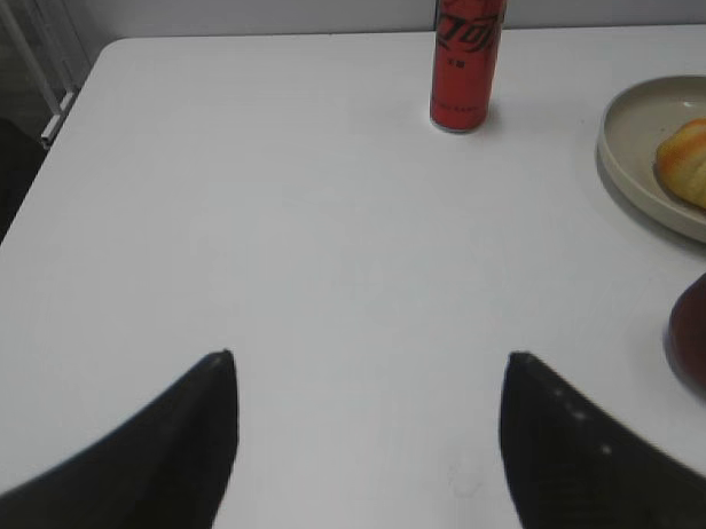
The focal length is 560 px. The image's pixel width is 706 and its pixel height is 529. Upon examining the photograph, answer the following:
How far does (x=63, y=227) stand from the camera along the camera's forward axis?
19.21 inches

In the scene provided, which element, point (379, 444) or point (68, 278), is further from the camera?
point (68, 278)

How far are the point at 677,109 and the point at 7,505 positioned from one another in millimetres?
624

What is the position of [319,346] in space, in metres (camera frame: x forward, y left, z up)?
(0.401, 0.024, -0.058)

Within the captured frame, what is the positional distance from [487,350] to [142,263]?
278 millimetres

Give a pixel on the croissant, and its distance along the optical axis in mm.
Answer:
[696,162], 441 mm

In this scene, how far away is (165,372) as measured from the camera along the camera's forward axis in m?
0.392

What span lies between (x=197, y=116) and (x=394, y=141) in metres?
0.209

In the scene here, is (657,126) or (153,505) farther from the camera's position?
(657,126)

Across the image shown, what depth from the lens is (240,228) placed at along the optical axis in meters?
0.479

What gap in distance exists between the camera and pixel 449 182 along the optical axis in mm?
508

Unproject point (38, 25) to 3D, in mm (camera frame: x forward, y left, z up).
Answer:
(635, 355, 270)

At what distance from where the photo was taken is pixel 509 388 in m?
0.113

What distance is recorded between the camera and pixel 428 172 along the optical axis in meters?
0.518

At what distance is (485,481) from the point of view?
33.8 cm

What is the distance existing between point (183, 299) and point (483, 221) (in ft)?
0.820

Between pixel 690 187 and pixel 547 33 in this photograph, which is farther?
pixel 547 33

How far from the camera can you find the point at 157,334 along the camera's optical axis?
1.354 feet
